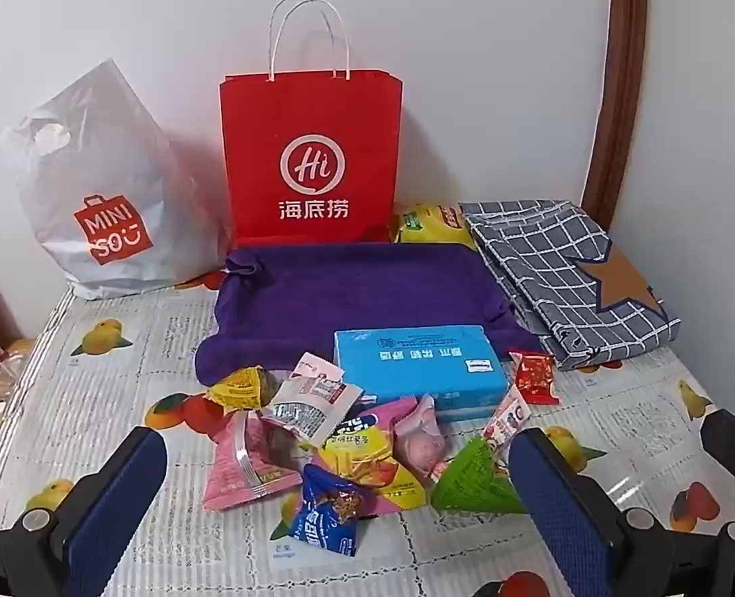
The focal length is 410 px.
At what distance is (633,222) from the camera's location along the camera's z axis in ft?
2.26

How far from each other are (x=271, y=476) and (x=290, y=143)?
39.5 cm

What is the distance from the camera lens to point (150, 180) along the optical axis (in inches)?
17.03

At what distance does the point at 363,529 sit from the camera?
0.29m

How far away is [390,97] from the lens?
0.48 metres

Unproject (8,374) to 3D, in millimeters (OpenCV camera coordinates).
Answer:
(-505, 103, 412)

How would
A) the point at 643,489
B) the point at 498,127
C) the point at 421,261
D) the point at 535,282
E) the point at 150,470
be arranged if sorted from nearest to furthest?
1. the point at 150,470
2. the point at 643,489
3. the point at 535,282
4. the point at 421,261
5. the point at 498,127

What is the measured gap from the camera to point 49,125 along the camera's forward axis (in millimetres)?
323

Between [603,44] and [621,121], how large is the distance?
0.520ft

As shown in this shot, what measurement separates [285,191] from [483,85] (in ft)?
1.26

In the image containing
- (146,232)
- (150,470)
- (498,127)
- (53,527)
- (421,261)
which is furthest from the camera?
(498,127)

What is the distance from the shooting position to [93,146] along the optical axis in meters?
0.36

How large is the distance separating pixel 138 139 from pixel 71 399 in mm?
309

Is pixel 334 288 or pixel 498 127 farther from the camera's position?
pixel 498 127

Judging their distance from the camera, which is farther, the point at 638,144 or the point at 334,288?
the point at 638,144

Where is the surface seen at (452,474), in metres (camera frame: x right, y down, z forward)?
(0.069, 0.139, 0.303)

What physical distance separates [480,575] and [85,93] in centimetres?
58.7

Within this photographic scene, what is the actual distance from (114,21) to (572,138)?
32.49 inches

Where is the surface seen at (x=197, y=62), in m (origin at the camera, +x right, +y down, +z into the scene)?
(-0.243, -0.354, 0.501)

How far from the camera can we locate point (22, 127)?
1.047ft

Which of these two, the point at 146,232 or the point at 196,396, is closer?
the point at 196,396

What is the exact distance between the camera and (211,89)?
0.53m

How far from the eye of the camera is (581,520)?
7.0 cm
